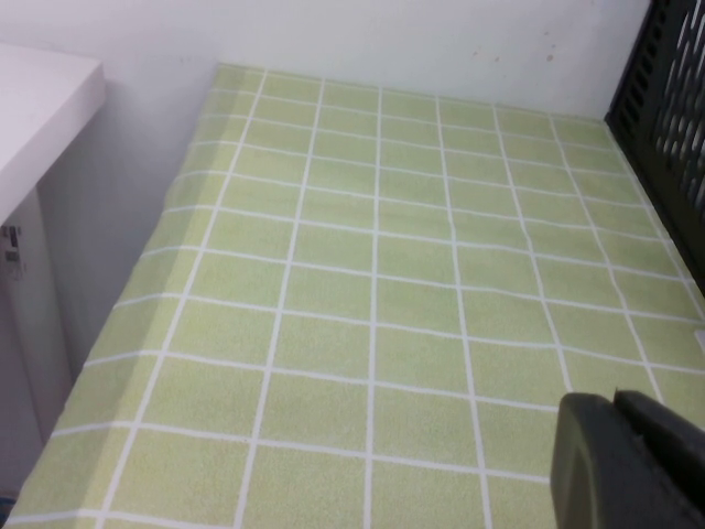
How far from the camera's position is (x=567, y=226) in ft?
1.514

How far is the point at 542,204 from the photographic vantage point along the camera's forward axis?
1.572ft

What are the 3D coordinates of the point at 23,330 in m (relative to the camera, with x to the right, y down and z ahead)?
(-0.339, 0.061, 0.691)

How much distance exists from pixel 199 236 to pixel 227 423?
138 millimetres

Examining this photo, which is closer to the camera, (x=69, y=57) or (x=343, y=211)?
(x=343, y=211)

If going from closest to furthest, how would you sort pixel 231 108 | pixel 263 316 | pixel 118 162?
pixel 263 316 → pixel 231 108 → pixel 118 162

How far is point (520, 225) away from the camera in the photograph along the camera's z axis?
17.87 inches

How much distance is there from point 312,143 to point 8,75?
0.255m

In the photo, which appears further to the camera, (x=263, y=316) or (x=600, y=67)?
(x=600, y=67)

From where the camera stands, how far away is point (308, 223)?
16.55 inches

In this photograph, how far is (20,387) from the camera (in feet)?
2.530

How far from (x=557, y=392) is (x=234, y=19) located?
1.350 ft

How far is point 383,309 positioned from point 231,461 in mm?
125

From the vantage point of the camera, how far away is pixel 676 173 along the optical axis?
0.477 meters

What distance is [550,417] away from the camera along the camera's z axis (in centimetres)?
32.4

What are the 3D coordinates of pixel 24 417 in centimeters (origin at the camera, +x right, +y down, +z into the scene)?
(-39.3, 17.4, 80.4)

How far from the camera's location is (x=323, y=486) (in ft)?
0.907

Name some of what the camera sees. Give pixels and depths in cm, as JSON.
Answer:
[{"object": "white ledge", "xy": [39, 122], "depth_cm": 49.2}]
